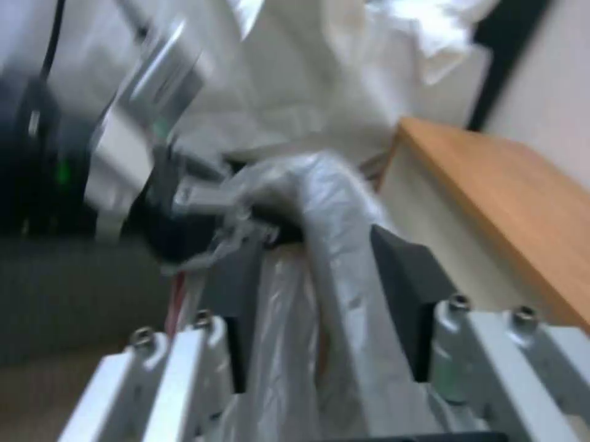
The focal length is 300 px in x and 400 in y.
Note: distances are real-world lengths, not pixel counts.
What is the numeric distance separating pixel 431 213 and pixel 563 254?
136 mm

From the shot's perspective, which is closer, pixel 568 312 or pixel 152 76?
pixel 152 76

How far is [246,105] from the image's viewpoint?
35.9cm

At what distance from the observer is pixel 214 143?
0.375 m

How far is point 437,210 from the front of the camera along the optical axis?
1.252 feet

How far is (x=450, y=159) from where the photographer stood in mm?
385

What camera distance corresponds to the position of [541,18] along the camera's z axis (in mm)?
539

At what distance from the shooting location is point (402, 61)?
0.465 m

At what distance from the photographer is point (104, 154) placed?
13.7cm

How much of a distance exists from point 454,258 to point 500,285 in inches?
2.27

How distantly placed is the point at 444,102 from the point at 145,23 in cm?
47.6

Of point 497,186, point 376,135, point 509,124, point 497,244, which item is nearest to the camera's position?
point 497,244

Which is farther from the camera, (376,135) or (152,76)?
(376,135)

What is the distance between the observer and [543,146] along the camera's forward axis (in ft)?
1.803

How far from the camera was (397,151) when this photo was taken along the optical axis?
44.8cm

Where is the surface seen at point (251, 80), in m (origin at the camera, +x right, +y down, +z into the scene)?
(-0.050, -0.123, 0.345)

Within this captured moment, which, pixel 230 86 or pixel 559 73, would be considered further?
pixel 559 73

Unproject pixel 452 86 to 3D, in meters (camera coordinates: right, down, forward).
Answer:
(0.276, -0.178, 0.518)

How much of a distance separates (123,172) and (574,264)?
38.3 cm

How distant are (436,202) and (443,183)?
0.97 inches

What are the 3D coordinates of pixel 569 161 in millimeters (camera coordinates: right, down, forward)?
(480, -79, 514)

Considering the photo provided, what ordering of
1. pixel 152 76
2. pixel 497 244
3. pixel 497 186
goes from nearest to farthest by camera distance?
pixel 152 76
pixel 497 244
pixel 497 186

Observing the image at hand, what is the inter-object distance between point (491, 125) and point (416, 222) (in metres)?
0.375
